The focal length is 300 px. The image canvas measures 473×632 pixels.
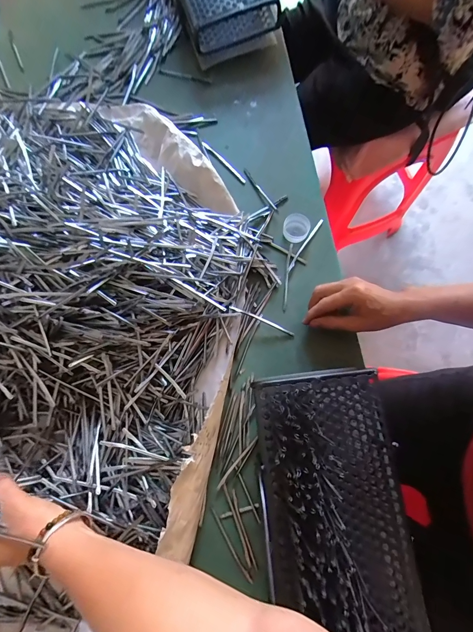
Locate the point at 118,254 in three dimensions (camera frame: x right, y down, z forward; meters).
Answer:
(-0.144, -0.074, 0.369)

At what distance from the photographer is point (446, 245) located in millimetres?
1140

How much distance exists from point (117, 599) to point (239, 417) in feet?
0.734

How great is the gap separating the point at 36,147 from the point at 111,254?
0.271 m

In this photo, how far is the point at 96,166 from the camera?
48.9cm

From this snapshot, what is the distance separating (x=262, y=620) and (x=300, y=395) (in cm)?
18.8

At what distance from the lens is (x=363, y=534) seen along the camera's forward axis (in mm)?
301

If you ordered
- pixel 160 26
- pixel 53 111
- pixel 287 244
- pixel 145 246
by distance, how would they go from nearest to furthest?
pixel 145 246, pixel 287 244, pixel 53 111, pixel 160 26

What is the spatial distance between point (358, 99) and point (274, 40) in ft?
0.631

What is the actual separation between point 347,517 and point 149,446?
0.248 metres

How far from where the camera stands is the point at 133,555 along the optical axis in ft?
0.874

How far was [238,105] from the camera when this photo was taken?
0.550m

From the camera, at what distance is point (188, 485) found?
35.5 cm

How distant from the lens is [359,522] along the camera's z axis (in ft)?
1.001

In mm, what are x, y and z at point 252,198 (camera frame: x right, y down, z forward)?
(28, -194, 501)

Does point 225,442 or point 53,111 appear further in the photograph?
point 53,111

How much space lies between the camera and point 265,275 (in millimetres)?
450

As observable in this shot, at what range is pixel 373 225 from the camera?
100.3 centimetres

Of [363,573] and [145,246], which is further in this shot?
[145,246]

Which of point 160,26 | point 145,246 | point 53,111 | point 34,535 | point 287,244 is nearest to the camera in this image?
point 34,535

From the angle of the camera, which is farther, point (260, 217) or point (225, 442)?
point (260, 217)

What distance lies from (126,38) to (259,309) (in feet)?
1.924

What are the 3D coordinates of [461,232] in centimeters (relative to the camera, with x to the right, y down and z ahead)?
(88.6, -32.5, 116.8)
